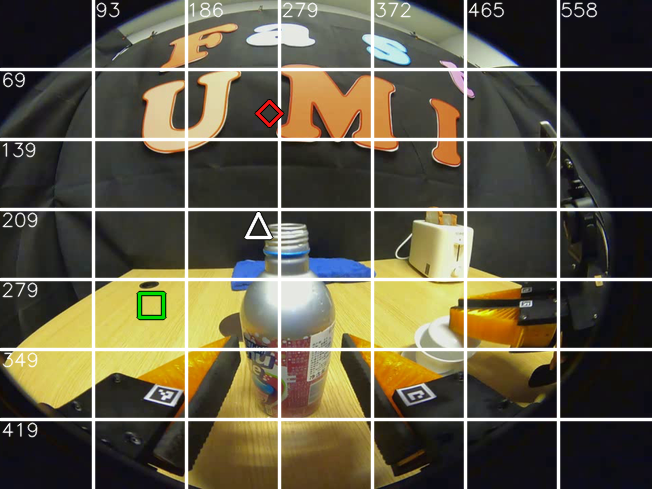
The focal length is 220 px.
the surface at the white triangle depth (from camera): 525 millimetres.
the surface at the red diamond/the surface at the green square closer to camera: The surface at the green square.
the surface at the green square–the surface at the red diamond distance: 555 millimetres.
